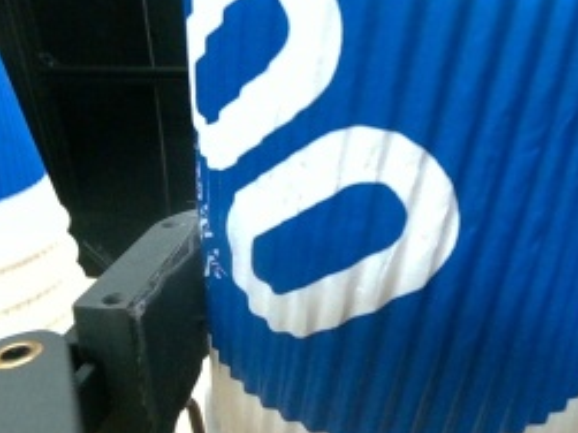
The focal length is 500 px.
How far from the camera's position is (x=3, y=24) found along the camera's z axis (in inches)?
48.96

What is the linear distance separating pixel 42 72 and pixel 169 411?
149.2 cm

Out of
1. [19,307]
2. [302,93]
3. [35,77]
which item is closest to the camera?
[302,93]

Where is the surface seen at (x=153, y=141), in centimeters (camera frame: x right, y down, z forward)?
(-36.6, -20.6, 143.2)

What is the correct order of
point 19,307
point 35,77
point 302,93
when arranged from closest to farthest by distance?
1. point 302,93
2. point 19,307
3. point 35,77

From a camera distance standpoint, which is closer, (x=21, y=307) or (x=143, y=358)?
(x=143, y=358)

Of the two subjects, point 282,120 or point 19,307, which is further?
point 19,307

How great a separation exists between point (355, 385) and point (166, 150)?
1443mm

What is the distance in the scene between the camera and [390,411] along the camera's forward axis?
6.0 centimetres

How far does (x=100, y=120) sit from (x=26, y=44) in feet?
0.80

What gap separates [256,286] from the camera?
0.06 metres

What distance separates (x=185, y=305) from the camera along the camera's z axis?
8.1cm

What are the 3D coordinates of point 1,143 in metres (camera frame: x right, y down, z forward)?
(-0.105, -0.027, 0.199)

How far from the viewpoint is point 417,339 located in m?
0.06

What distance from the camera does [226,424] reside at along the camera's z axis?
77 millimetres

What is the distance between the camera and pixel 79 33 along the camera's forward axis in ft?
4.40

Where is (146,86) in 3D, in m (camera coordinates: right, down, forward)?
(-0.367, -0.341, 1.365)

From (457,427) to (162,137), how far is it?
144.0cm

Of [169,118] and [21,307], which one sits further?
[169,118]

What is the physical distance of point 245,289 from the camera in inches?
2.52

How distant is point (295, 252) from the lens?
0.188ft
